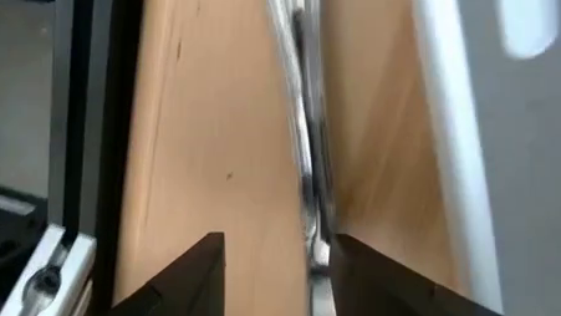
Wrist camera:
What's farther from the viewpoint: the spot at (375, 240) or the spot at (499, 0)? spot at (375, 240)
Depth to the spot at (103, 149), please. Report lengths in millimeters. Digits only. 127
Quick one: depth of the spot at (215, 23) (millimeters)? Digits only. 116
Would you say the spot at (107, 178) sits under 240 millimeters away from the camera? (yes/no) yes
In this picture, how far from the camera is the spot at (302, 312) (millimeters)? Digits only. 136
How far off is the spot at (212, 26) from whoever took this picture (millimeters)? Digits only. 116
